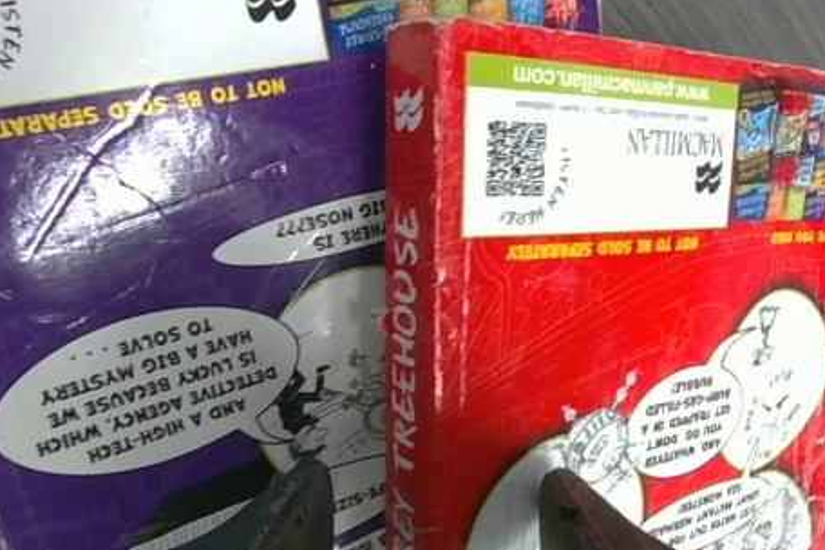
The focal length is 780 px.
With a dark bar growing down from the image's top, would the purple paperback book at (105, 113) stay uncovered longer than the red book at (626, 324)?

No

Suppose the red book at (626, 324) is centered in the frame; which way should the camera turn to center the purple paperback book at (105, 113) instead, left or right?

Left

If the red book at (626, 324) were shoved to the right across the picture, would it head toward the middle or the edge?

The edge

